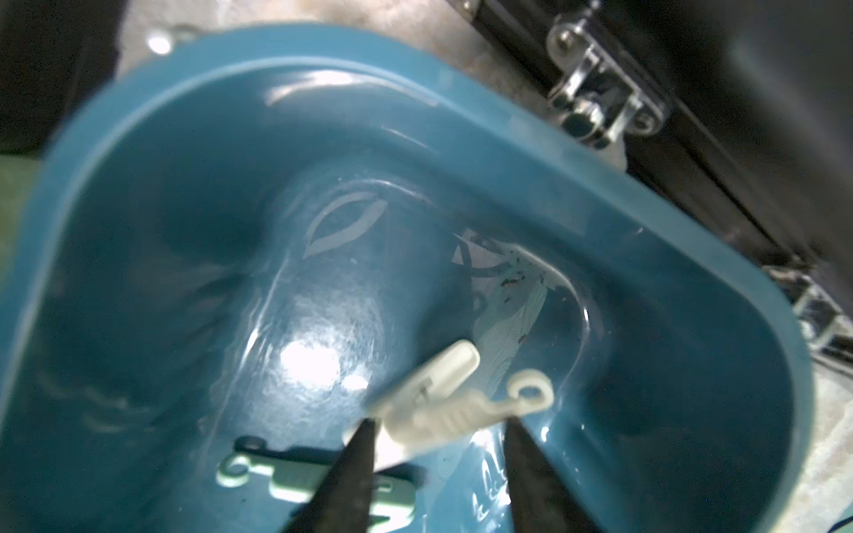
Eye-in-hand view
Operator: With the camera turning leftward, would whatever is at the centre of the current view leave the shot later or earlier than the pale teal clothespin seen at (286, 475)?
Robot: earlier
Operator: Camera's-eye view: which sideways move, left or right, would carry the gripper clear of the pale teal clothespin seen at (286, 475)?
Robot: right
